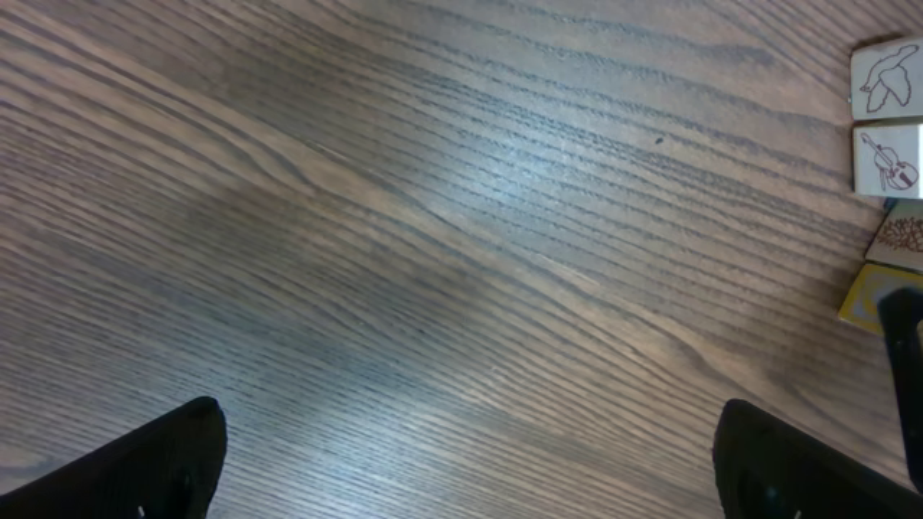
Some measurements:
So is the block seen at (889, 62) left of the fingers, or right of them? right
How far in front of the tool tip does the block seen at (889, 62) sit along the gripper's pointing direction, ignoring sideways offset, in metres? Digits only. 0.131
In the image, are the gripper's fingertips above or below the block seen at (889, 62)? below
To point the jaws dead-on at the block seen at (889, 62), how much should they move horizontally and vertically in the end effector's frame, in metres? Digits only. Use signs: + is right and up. (0.170, 0.062)
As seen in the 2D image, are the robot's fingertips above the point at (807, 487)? yes
